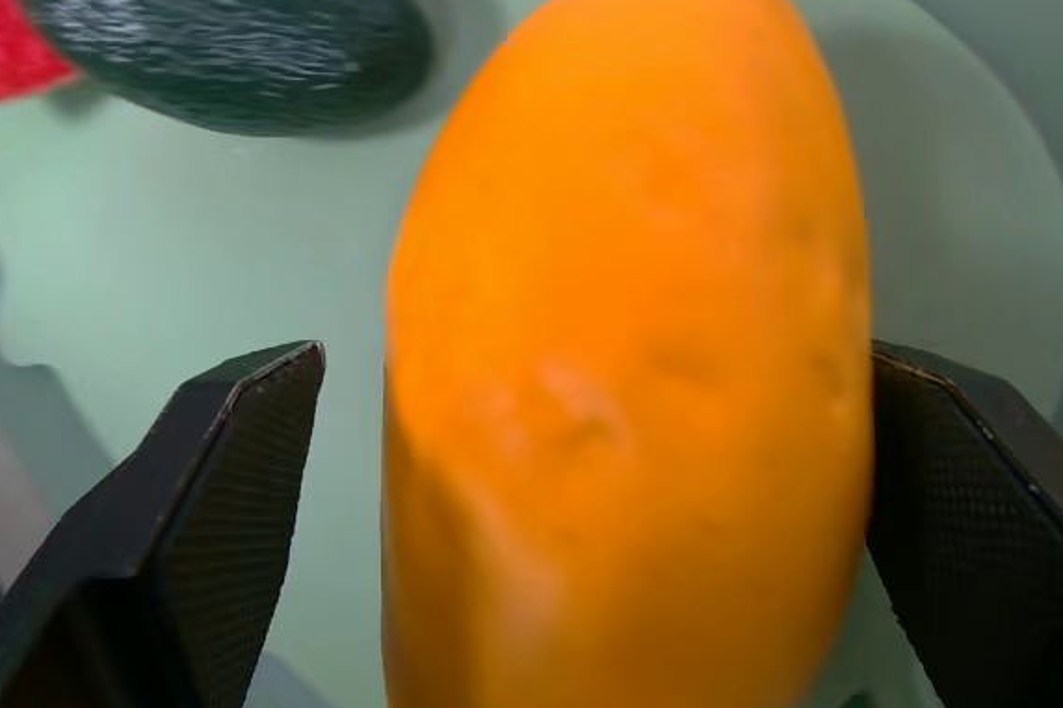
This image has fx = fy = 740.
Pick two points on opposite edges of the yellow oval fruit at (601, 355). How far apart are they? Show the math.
Physical size ≈ 5.1 cm
Edge pixels: (387, 355), (868, 355)
Size in the image = 868 - 387 = 481 px
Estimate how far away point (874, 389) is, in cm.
8.1
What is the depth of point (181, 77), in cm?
14.9
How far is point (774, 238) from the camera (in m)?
0.070
